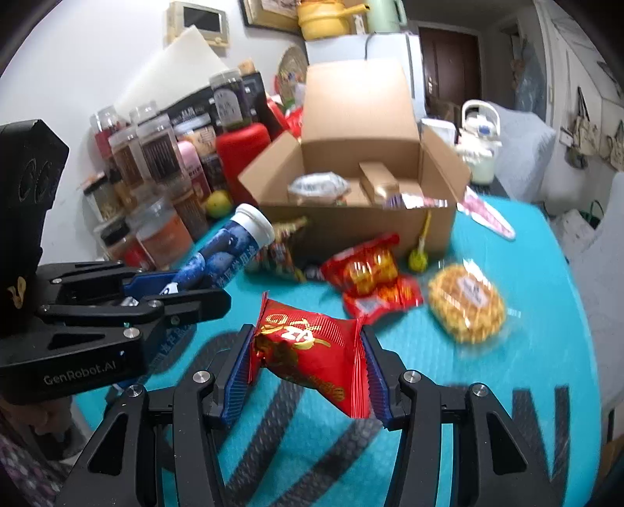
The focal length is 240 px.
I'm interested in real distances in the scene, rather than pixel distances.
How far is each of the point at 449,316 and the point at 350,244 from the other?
142mm

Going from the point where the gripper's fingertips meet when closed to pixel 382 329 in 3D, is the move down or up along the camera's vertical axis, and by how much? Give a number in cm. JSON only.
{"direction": "down", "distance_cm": 2.6}

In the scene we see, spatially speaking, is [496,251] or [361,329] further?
[496,251]

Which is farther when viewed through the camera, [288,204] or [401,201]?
[401,201]

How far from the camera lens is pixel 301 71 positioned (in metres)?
0.635

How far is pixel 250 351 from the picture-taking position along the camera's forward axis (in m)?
0.099

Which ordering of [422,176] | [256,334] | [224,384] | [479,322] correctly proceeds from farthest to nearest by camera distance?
[422,176], [479,322], [256,334], [224,384]

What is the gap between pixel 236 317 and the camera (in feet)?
0.865

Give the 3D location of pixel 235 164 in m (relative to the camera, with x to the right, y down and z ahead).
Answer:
(-0.125, -0.177, 0.380)

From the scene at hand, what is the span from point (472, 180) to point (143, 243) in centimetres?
66.3

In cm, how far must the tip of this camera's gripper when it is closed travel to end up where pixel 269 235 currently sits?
6.5

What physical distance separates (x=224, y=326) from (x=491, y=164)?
58.4cm

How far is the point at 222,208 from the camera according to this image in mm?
429

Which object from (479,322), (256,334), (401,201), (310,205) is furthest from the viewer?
(401,201)

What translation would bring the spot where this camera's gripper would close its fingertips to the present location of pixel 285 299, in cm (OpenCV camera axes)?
(-2.6, 0.2, 14.4)

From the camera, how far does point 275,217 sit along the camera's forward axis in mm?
279

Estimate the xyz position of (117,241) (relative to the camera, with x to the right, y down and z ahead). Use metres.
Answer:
(-0.301, -0.040, 0.294)

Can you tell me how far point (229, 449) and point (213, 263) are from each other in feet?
0.529

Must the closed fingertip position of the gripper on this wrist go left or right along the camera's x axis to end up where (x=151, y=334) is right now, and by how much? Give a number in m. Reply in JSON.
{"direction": "left", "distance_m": 0.067}

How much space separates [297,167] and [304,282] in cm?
24.1

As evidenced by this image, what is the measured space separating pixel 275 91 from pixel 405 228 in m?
0.887

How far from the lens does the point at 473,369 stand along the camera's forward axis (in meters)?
0.169

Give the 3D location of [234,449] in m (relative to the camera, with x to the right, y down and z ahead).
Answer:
(-0.062, 0.156, 0.154)

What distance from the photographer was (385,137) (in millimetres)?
384

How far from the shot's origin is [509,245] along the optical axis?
0.867ft

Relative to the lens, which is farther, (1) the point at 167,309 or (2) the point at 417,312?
(2) the point at 417,312

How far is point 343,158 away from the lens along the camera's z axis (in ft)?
1.423
